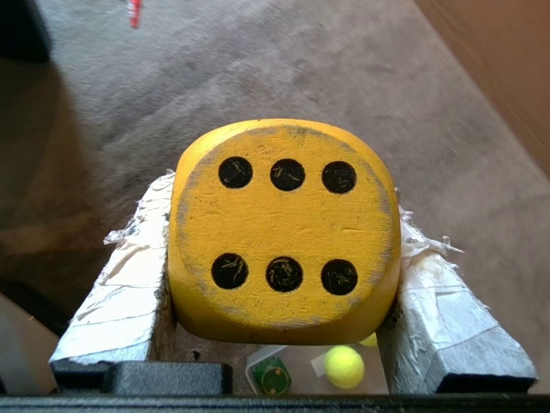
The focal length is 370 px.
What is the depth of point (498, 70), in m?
0.797
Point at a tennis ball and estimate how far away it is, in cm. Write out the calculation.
Location: (342, 362)
Opposite edges: (325, 367), (364, 367)
Apparent span = 364 - 325 = 39 px
Actual span ~ 6.5 cm
Depth = focal length * actual span / apparent span = 370 * 6.5 / 39 = 61.7 cm
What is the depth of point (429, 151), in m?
0.746
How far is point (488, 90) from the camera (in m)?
0.786
